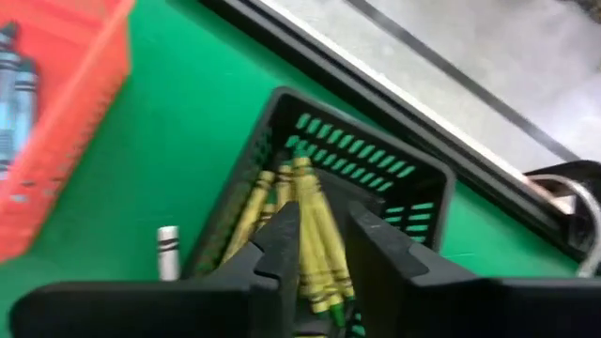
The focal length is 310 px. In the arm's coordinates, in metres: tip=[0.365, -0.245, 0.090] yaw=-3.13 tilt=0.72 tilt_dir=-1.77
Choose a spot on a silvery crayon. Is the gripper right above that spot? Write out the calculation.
Silvery crayon: pixel (168, 253)
Going straight down, the gripper lands at: (289, 243)
Offset right in the image ≈ -0.070 m
Offset up in the image ≈ -0.008 m
Image right, in the arm's axes = (cos(yaw), sin(yaw)) = (cos(-3.13), sin(-3.13)) = (-1.000, -0.012)
Image up, in the arm's axes = (-sin(yaw), cos(yaw)) = (0.012, -1.000)
Move = offset right × image right + offset up × image up = -0.070 × (-1.000, -0.012) + (-0.008) × (0.012, -1.000) = (0.070, 0.009) m
Goal = tip + move = (0.365, -0.245) + (0.070, 0.009) = (0.435, -0.236) m
Length of the move = √(0.070² + 0.009²) = 0.071 m
Lined up (within 0.02 m)? 0.071 ≥ 0.02, so no
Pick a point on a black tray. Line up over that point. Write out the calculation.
Black tray: pixel (377, 164)
Going straight down, the gripper lands at: (289, 243)
Offset right in the image ≈ 0.049 m
Offset up in the image ≈ 0.044 m
Image right, in the arm's axes = (cos(yaw), sin(yaw)) = (cos(-3.13), sin(-3.13)) = (-1.000, -0.012)
Image up, in the arm's axes = (-sin(yaw), cos(yaw)) = (0.012, -1.000)
Move = offset right × image right + offset up × image up = 0.049 × (-1.000, -0.012) + 0.044 × (0.012, -1.000) = (-0.048, -0.045) m
Goal = tip + move = (0.365, -0.245) + (-0.048, -0.045) = (0.317, -0.290) m
Length of the move = √((-0.048)² + (-0.045)²) = 0.066 m
Already lined up (within 0.02 m)? 0.066 ≥ 0.02, so no
